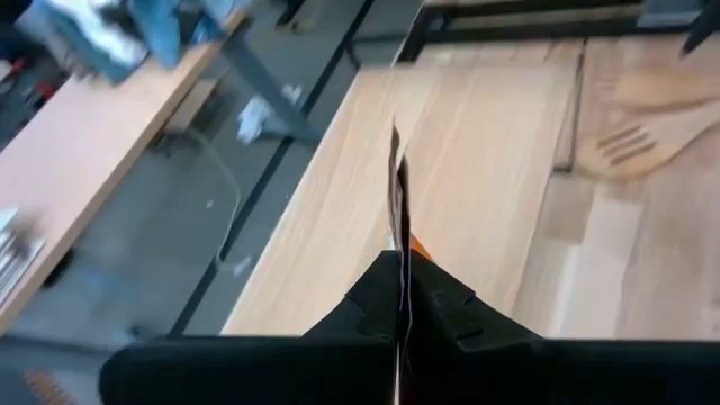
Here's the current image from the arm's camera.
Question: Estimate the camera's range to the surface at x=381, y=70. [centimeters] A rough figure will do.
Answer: Roughly 36 centimeters.

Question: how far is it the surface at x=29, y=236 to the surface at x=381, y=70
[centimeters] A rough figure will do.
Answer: Roughly 96 centimeters.

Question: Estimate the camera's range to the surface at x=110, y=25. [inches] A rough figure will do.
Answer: Roughly 39 inches.

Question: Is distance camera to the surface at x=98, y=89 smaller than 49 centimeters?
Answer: No.

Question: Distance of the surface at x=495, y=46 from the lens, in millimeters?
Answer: Roughly 521 millimeters.

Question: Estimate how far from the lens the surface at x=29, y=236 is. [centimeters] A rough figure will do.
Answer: Roughly 85 centimeters.

